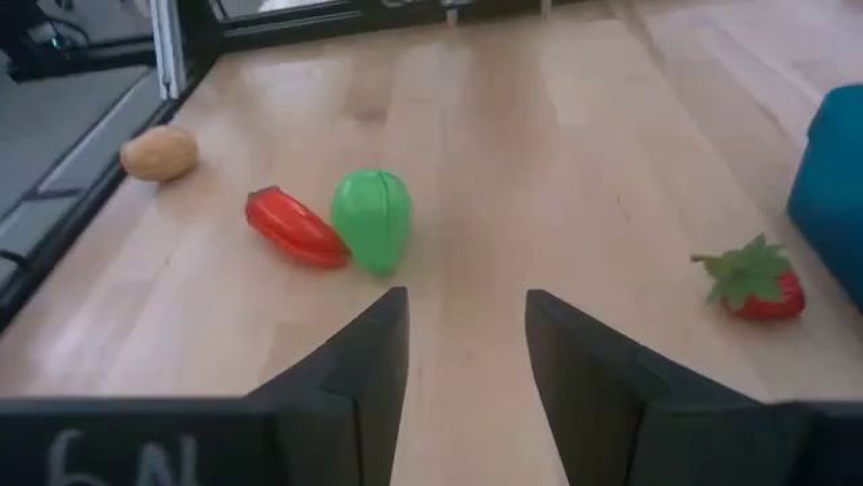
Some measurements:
Input: Suppose the red pepper at (283, 220) gets carried past the strawberry at (757, 288) to its far side. Would it go left or right across the image?
Output: right
Input: If something is placed just right of the red pepper at (283, 220) in the picture, is it on the side of the red pepper at (283, 220) that faces the strawberry at (757, 288)?
Output: yes
